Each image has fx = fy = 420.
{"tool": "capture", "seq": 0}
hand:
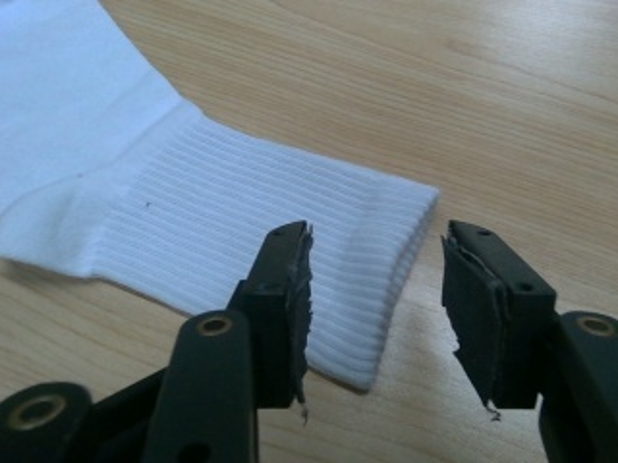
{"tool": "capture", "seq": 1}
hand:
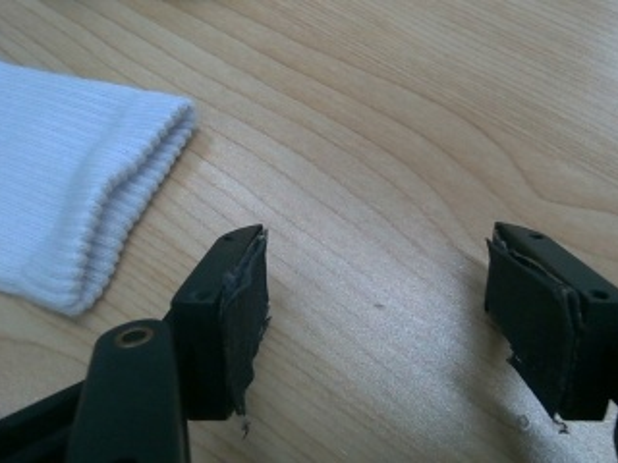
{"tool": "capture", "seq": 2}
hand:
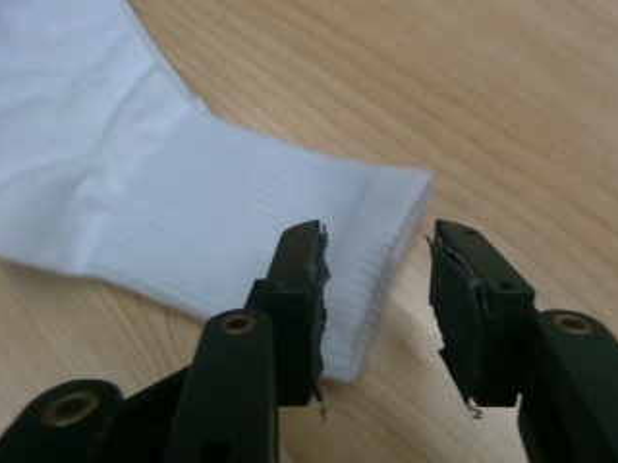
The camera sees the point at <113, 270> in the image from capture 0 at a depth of 15 cm.
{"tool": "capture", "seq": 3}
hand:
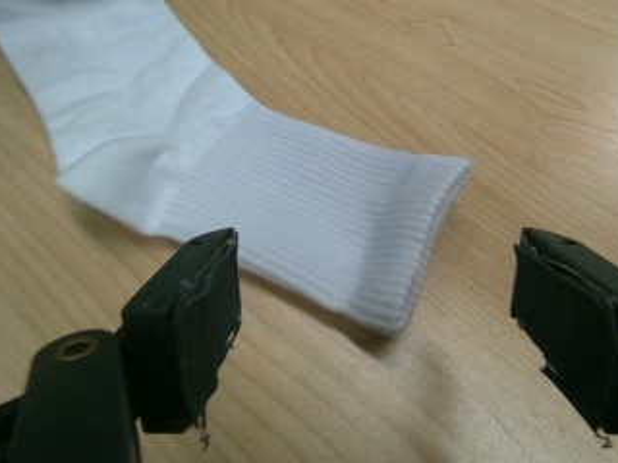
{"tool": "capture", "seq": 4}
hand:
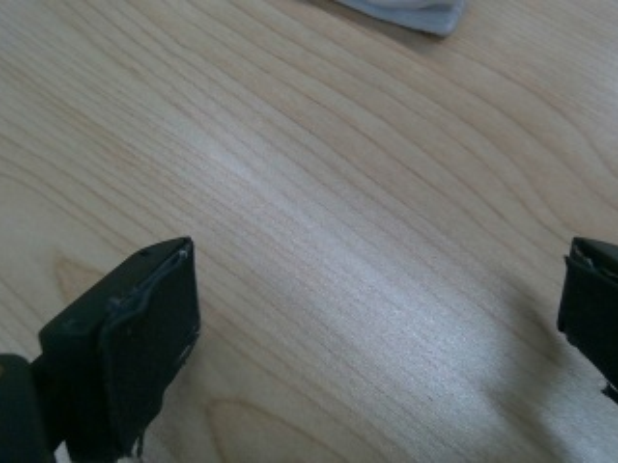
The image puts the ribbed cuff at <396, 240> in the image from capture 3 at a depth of 14 cm.
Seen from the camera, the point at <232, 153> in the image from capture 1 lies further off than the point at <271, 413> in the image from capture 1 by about 3 cm.
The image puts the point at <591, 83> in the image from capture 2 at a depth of 17 cm.
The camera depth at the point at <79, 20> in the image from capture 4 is 16 cm.
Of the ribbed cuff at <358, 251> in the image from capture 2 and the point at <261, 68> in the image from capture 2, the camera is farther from the point at <261, 68> in the image from capture 2.
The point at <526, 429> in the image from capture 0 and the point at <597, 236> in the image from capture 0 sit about 7 cm from each other.
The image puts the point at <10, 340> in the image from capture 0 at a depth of 15 cm.
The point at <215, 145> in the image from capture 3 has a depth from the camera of 18 cm.
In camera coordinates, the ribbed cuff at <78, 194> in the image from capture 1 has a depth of 12 cm.
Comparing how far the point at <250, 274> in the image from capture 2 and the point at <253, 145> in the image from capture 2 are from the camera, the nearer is the point at <250, 274> in the image from capture 2.
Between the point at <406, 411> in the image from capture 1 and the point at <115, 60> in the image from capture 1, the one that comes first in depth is the point at <406, 411> in the image from capture 1.
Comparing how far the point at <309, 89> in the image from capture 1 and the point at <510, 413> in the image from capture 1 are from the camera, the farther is the point at <309, 89> in the image from capture 1.
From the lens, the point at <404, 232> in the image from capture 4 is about 12 cm away.
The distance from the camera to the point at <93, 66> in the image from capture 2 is 21 cm.
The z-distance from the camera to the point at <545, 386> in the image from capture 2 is 6 cm.
